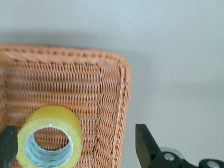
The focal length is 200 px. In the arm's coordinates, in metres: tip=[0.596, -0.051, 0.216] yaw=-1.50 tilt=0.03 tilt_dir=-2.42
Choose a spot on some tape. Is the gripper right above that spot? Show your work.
Tape: pixel (49, 124)
Going straight down, the gripper lands at: (80, 73)
Gap right in the picture ≈ -0.051 m
Gap up in the picture ≈ -0.076 m
Picture right, in the arm's axes = (cos(yaw), sin(yaw)) = (cos(-1.50), sin(-1.50)) = (0.071, -0.997)
Picture up, in the arm's axes = (-sin(yaw), cos(yaw)) = (0.997, 0.071)
Move = gap right × picture right + gap up × picture up = -0.051 × (0.071, -0.997) + (-0.076) × (0.997, 0.071) = (-0.079, 0.045) m
New position = tip + move = (0.596, -0.051) + (-0.079, 0.045) = (0.517, -0.006) m
Length of the move = √((-0.079)² + 0.045²) = 0.091 m
Lined up (within 0.02 m)? 0.091 ≥ 0.02, so no
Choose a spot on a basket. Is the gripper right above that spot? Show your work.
Basket: pixel (109, 86)
Going straight down, the gripper lands at: (80, 73)
Gap right in the picture ≈ 0.048 m
Gap up in the picture ≈ -0.015 m
Picture right, in the arm's axes = (cos(yaw), sin(yaw)) = (cos(-1.50), sin(-1.50)) = (0.071, -0.997)
Picture up, in the arm's axes = (-sin(yaw), cos(yaw)) = (0.997, 0.071)
Move = gap right × picture right + gap up × picture up = 0.048 × (0.071, -0.997) + (-0.015) × (0.997, 0.071) = (-0.012, -0.049) m
New position = tip + move = (0.596, -0.051) + (-0.012, -0.049) = (0.584, -0.100) m
Length of the move = √((-0.012)² + (-0.049)²) = 0.050 m
Lined up (within 0.02 m)? 0.050 ≥ 0.02, so no
